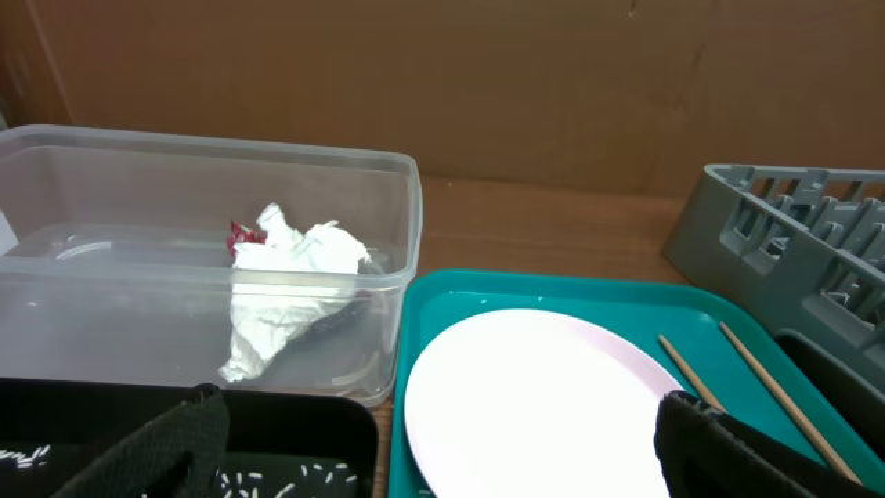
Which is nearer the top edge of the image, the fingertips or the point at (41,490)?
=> The fingertips are closer to the top edge than the point at (41,490).
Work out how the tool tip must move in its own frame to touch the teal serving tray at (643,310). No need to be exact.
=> Move the gripper 18 cm to the right, 15 cm down and 27 cm forward.
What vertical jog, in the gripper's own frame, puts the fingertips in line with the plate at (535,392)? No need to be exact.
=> The TCP, moving up or down in the end effector's frame to center on the plate at (535,392), needs to go 15 cm down.
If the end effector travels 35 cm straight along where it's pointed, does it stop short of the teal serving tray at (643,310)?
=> No
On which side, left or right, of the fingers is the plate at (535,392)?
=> From what I can see, right.
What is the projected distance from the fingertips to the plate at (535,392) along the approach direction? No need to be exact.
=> I'd say 16 cm.
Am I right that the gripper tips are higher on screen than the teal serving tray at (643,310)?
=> No.
